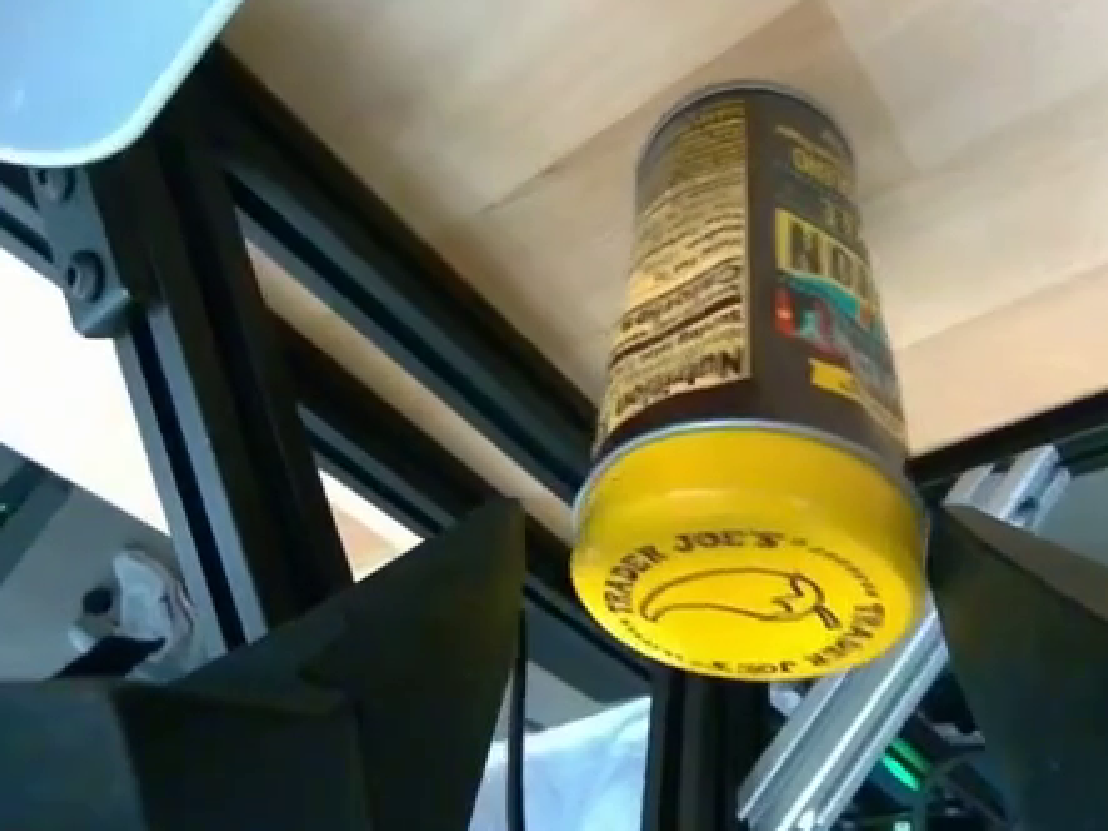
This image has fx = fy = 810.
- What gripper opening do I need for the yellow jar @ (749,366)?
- 4.6 cm
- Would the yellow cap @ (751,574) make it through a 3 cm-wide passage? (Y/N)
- N
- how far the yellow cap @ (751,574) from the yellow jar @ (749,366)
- 2.9 cm
